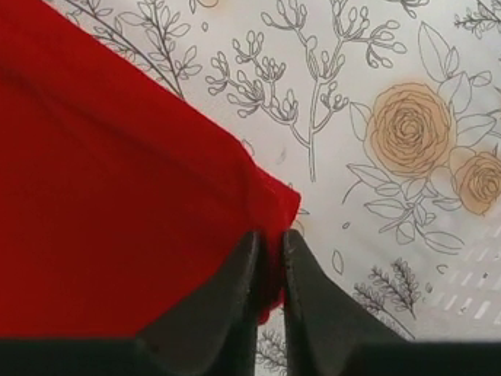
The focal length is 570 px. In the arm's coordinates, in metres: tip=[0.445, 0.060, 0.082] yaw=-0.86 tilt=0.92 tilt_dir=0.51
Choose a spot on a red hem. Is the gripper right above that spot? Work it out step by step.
Red hem: at (28, 104)
Where the gripper would land: (230, 225)
Gap right in the image ~ -0.069 m
Gap up in the image ~ 0.042 m
Image right, in the arm's axes = (cos(yaw), sin(yaw)) = (cos(-0.86), sin(-0.86)) = (0.652, -0.758)
Image up, in the arm's axes = (-sin(yaw), cos(yaw)) = (0.758, 0.652)
Move = gap right * image right + gap up * image up = -0.069 * (0.652, -0.758) + 0.042 * (0.758, 0.652) = (-0.013, 0.080) m
Goal = tip + move = (0.445, 0.060) + (-0.013, 0.080) = (0.432, 0.140) m
Length of the move = sqrt((-0.013)**2 + 0.080**2) = 0.081 m
Lined up (within 0.02 m)? 0.081 >= 0.02, so no
